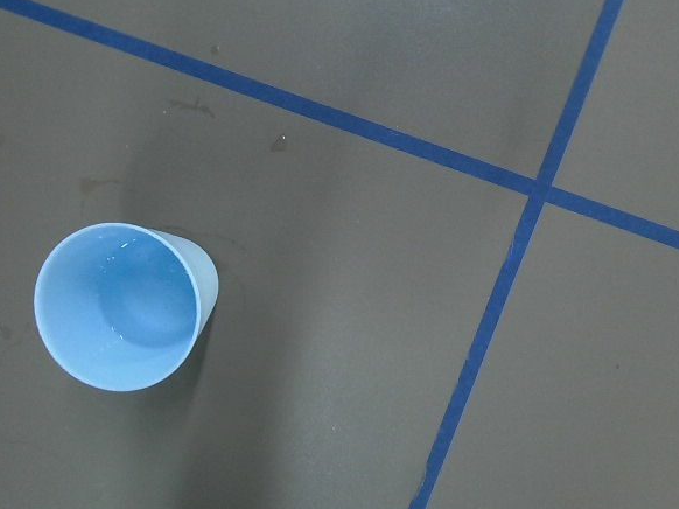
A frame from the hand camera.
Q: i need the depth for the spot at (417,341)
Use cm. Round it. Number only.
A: 33
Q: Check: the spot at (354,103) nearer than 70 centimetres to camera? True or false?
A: True.
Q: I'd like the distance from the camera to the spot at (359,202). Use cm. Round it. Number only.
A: 32
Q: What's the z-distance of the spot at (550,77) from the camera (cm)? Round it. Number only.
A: 31
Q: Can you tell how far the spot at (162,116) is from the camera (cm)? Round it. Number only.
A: 31
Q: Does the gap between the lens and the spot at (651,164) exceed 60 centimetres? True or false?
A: False.
